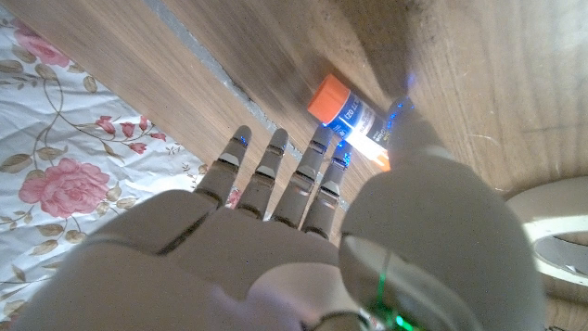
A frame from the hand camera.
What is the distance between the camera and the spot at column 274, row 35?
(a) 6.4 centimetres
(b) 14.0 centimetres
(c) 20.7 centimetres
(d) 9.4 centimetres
(b) 14.0 centimetres
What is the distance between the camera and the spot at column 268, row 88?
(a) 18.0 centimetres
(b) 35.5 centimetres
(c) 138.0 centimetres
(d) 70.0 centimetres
(a) 18.0 centimetres
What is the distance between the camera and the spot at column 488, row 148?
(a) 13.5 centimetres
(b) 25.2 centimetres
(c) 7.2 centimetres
(a) 13.5 centimetres
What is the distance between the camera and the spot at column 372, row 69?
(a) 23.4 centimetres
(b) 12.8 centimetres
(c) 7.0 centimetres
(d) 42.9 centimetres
(b) 12.8 centimetres
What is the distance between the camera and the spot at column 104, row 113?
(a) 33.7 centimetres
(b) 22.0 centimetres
(a) 33.7 centimetres
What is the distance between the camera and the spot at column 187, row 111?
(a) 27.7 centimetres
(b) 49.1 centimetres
(a) 27.7 centimetres
